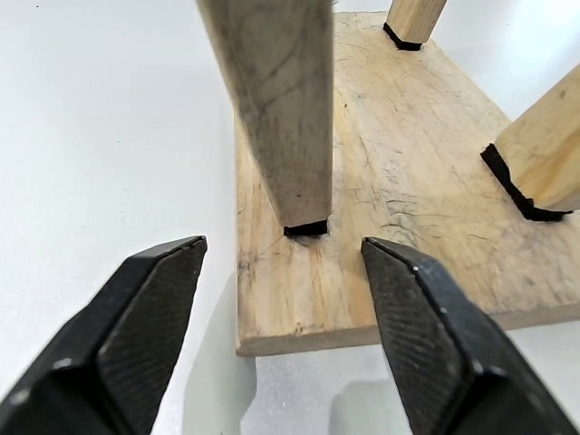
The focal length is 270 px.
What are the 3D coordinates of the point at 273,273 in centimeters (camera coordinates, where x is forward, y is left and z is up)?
(10.0, 0.6, -1.5)

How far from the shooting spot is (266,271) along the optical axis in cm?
10.1

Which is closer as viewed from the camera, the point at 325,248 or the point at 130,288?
the point at 130,288

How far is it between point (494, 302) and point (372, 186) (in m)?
0.065

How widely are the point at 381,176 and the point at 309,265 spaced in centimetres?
6.1

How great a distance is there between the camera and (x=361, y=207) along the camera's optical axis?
0.398 feet

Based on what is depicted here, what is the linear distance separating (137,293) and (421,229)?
103mm

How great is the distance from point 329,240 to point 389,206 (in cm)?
3.4

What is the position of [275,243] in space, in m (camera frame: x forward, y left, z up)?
(0.108, 0.005, -0.005)

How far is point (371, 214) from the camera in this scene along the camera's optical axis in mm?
119

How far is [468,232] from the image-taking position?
0.366 ft

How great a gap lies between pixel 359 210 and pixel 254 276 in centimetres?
5.4

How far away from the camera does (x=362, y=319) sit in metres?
0.096

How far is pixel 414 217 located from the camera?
11.7 cm

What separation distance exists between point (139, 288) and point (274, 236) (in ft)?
0.183

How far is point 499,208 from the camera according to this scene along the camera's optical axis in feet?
0.398

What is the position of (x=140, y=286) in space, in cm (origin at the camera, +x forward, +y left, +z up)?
(6.4, 3.5, -1.3)

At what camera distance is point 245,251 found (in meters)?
0.107

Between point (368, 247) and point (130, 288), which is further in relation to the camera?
point (368, 247)

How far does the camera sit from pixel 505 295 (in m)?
0.097
